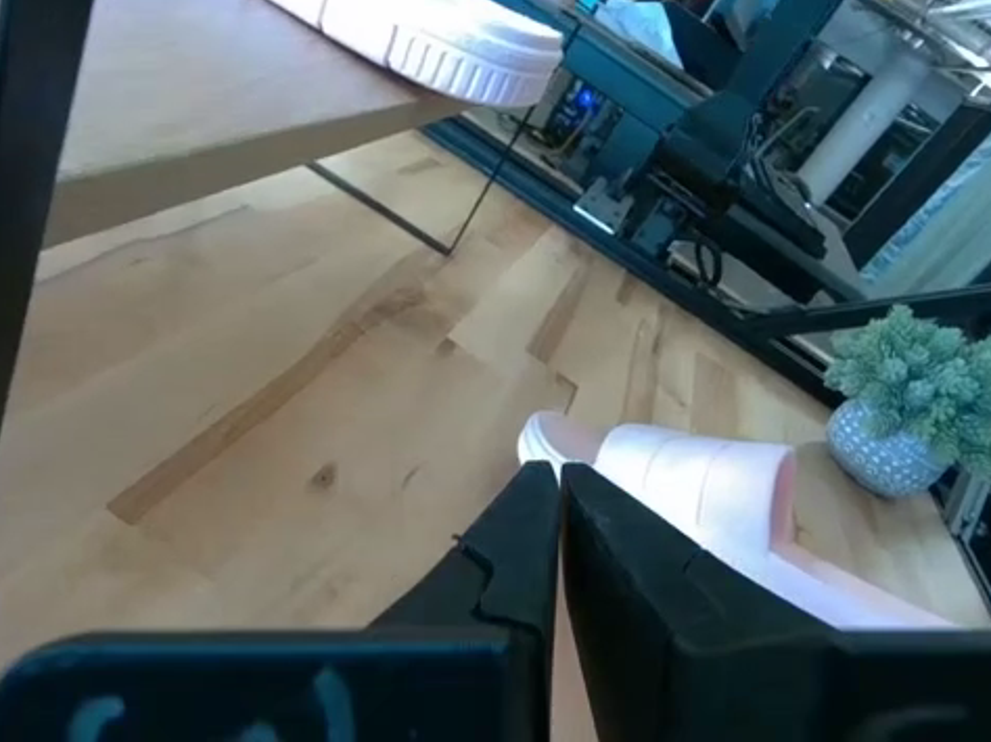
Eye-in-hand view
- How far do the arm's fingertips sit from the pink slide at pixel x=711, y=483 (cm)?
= 16.5
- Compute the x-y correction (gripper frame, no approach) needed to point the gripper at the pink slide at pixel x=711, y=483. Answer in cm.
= right by 7.1 and down by 7.1
